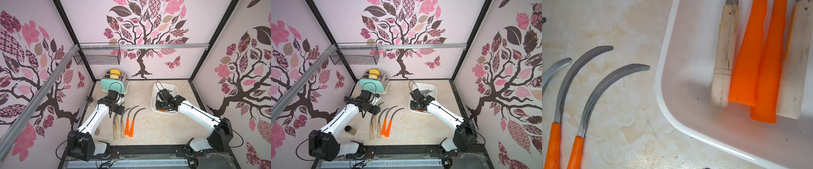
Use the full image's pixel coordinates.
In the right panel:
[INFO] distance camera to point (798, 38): 19 cm.
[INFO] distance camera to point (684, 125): 18 cm.
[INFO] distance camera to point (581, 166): 29 cm.
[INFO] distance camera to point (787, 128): 21 cm.
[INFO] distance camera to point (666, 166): 25 cm.
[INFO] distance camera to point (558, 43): 30 cm.
